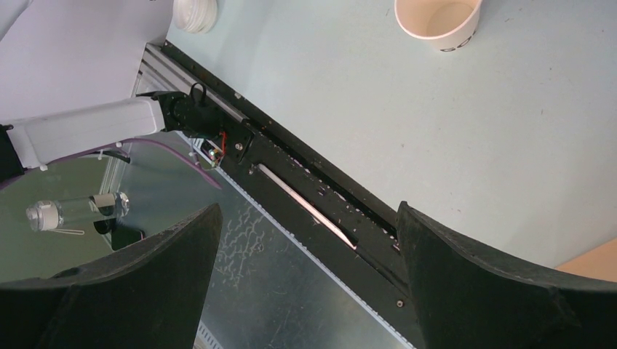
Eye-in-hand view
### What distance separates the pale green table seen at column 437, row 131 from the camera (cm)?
It's roughly 43.3 cm from the lens.

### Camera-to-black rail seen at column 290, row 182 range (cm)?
Maybe 56.5 cm.

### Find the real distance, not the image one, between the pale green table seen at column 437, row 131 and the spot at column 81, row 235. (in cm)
Approximately 92.6 cm.

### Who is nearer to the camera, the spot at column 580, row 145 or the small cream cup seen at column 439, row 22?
Pretty sure it's the spot at column 580, row 145.

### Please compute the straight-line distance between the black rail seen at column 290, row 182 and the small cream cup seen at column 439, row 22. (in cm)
About 33.6 cm.

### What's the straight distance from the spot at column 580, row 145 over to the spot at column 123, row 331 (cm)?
roughly 45.6 cm

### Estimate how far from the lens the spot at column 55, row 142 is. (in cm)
I'd say 39.6 cm.

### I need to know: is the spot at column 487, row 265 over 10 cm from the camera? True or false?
false

